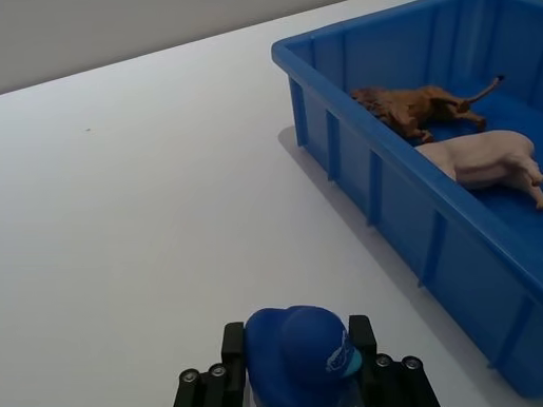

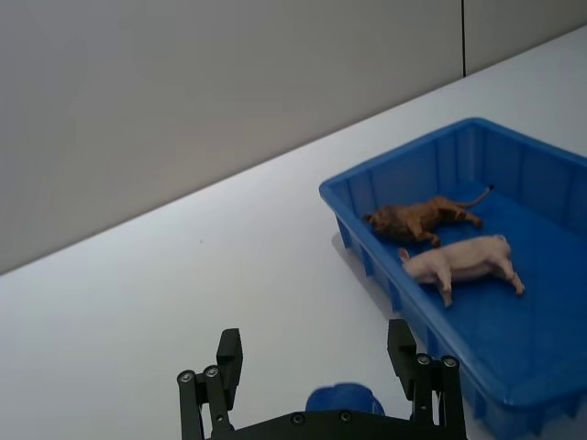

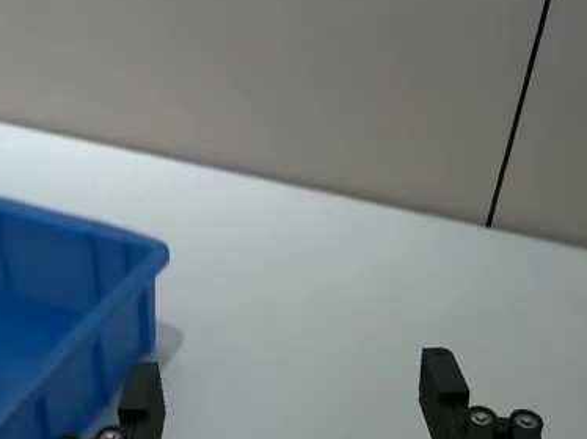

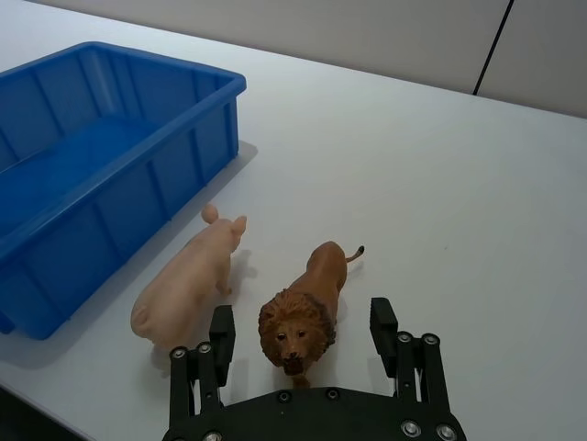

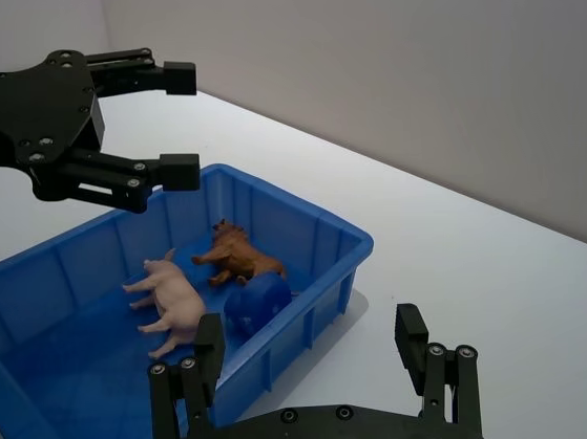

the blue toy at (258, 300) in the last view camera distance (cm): 30
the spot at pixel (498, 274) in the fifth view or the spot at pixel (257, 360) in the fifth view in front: spot at pixel (257, 360) in the fifth view
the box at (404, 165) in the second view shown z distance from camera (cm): 34
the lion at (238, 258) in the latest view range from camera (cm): 36
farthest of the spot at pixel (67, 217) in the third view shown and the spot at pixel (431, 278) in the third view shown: spot at pixel (431, 278) in the third view shown
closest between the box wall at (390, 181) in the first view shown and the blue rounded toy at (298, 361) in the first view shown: blue rounded toy
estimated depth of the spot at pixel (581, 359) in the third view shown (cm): 41
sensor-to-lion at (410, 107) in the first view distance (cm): 27
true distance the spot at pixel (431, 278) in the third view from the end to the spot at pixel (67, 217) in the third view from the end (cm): 27
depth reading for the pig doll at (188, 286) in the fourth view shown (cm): 18
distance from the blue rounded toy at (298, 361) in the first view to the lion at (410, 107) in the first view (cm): 20
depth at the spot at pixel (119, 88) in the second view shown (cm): 44
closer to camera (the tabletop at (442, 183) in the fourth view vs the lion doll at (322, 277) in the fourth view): lion doll
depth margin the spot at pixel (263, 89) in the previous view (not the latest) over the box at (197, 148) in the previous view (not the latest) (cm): 17
